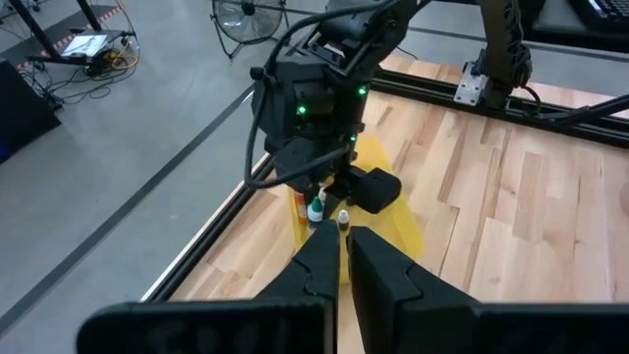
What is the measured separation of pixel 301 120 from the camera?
0.312 m

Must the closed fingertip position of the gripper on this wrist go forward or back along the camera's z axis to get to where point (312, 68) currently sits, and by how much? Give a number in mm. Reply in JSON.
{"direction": "forward", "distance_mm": 186}

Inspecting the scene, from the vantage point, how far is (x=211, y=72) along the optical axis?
8.584 ft

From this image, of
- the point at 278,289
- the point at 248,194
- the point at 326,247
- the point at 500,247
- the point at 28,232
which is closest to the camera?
the point at 278,289

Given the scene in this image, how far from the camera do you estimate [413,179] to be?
0.617 meters

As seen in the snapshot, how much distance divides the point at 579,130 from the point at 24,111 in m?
2.902

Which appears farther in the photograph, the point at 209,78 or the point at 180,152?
the point at 209,78

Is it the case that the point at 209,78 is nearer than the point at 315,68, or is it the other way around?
the point at 315,68

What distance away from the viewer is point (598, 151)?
0.625 meters

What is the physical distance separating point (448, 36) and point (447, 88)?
7.467 feet

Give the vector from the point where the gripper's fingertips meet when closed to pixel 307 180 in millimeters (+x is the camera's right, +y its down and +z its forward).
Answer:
(-21, -19, 240)

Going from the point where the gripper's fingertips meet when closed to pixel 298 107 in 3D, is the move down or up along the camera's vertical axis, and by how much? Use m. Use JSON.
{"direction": "up", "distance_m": 0.087}

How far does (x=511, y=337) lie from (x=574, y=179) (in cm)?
71.6

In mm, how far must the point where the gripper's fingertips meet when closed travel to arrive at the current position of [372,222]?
461

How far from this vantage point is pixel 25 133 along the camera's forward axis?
2.143 m

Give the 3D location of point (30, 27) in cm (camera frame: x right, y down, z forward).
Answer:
(-220.9, -118.0, 243.5)

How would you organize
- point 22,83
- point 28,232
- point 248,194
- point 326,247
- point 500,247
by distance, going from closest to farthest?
point 326,247, point 500,247, point 248,194, point 28,232, point 22,83

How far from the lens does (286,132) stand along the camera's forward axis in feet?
1.034

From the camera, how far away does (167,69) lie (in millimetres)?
2702

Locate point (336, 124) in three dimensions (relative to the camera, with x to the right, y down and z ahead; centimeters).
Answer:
(2.2, -6.2, 35.6)

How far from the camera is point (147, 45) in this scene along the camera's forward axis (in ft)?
9.830

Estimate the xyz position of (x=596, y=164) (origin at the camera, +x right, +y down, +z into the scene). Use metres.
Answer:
(0.537, -0.030, 0.606)

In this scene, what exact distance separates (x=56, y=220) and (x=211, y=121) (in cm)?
105.2

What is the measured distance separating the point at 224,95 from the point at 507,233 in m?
2.232

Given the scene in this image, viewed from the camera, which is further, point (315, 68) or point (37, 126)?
point (37, 126)

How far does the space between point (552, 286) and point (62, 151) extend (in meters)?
2.651

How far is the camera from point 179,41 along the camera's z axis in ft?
9.837
